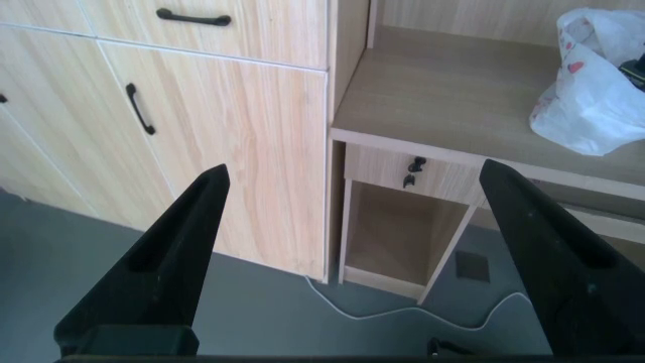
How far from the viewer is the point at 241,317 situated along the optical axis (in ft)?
3.48

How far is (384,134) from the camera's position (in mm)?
611

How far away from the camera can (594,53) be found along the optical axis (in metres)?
0.53

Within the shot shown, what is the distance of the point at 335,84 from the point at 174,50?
28.9 cm

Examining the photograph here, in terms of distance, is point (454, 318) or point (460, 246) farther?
point (460, 246)

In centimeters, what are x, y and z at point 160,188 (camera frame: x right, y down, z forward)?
(-44.6, -0.2, 92.0)

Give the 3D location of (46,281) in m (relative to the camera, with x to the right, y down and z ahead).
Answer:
(-0.905, 0.307, 1.091)

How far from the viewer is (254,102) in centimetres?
61.8

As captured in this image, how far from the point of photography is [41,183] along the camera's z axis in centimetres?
110.2

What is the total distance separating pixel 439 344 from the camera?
1.01 meters

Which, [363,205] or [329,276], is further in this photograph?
[363,205]

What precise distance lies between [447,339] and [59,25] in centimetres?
123.7

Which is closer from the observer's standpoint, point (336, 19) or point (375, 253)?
point (336, 19)

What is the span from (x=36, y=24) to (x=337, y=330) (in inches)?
41.06

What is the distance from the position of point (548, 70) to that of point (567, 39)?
0.652ft

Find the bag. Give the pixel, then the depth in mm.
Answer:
(595, 82), 517 mm

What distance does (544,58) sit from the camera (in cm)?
78.1

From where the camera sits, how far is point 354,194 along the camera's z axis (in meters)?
0.83
